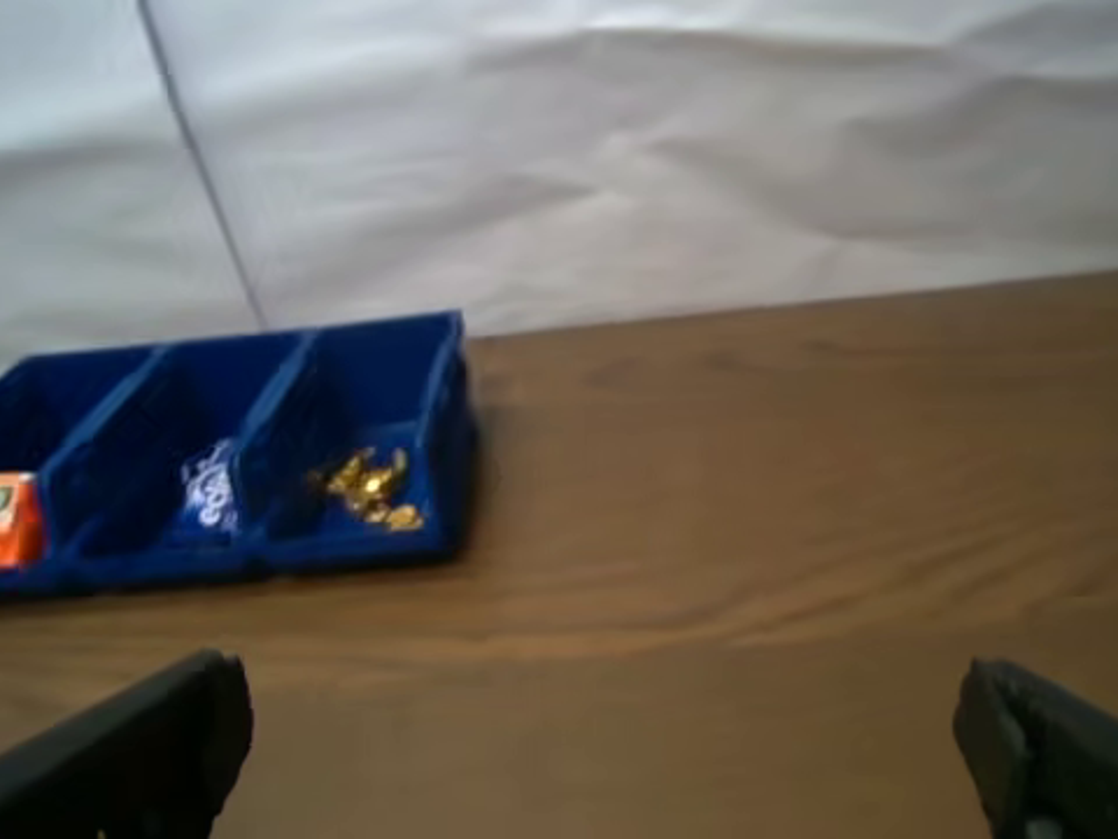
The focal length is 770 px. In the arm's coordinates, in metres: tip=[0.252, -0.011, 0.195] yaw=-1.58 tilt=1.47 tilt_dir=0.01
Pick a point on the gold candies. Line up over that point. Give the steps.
Gold candies: pixel (366, 488)
Going straight down, the gripper lands: below the picture
Gap right in the picture ≈ -0.179 m
Gap up in the picture ≈ 0.297 m
Picture right, in the arm's axes = (cos(yaw), sin(yaw)) = (cos(-1.58), sin(-1.58)) = (-0.009, -1.000)
Picture up, in the arm's axes = (-sin(yaw), cos(yaw)) = (1.000, -0.009)
Move = gap right × picture right + gap up × picture up = -0.179 × (-0.009, -1.000) + 0.297 × (1.000, -0.009) = (0.299, 0.176) m
New position = tip + move = (0.252, -0.011) + (0.299, 0.176) = (0.551, 0.165) m
Length of the move = √(0.299² + 0.176²) = 0.347 m
Already lined up (within 0.02 m)? 0.347 ≥ 0.02, so no
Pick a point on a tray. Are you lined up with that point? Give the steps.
Tray: pixel (453, 443)
Going straight down, the gripper lands: below the picture
Gap right in the picture ≈ -0.117 m
Gap up in the picture ≈ 0.292 m
Picture right, in the arm's axes = (cos(yaw), sin(yaw)) = (cos(-1.58), sin(-1.58)) = (-0.009, -1.000)
Picture up, in the arm's axes = (-sin(yaw), cos(yaw)) = (1.000, -0.009)
Move = gap right × picture right + gap up × picture up = -0.117 × (-0.009, -1.000) + 0.292 × (1.000, -0.009) = (0.293, 0.114) m
New position = tip + move = (0.252, -0.011) + (0.293, 0.114) = (0.545, 0.103) m
Length of the move = √(0.293² + 0.114²) = 0.314 m
Lined up (within 0.02 m)? 0.314 ≥ 0.02, so no
